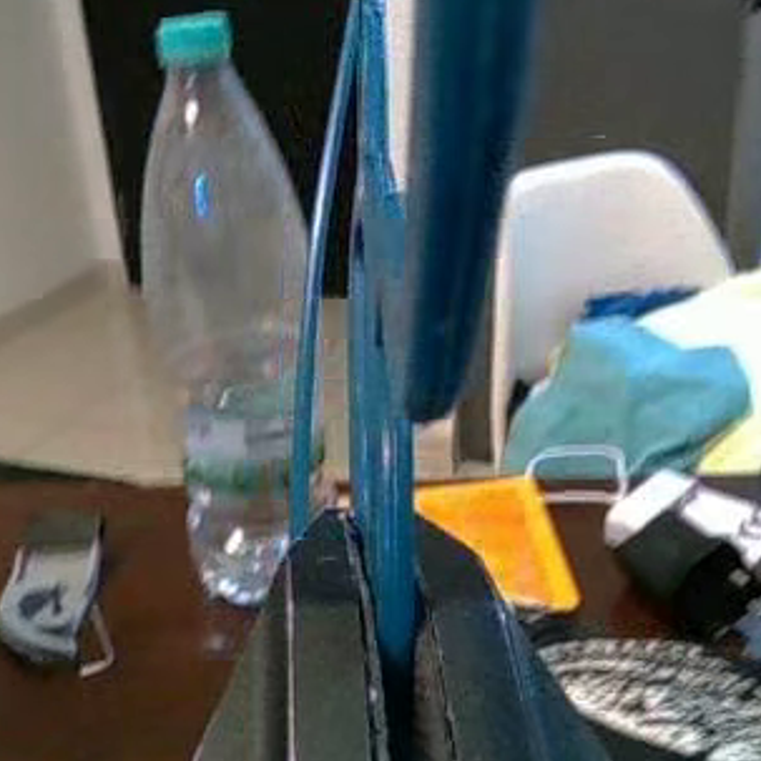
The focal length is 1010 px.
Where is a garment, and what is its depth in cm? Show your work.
Position in the image: (631, 393)
Edge pixels: (533, 394), (746, 402)
Apparent size = sqrt((746 - 533)^2 + (402 - 394)^2) = 213 px
Real size: about 19.4 cm
Distance = focal length * real size / apparent size = 1010 * 19.4 / 213 = 92.0 cm
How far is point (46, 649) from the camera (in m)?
0.489
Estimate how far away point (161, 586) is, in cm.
55.0
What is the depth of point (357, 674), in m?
0.077
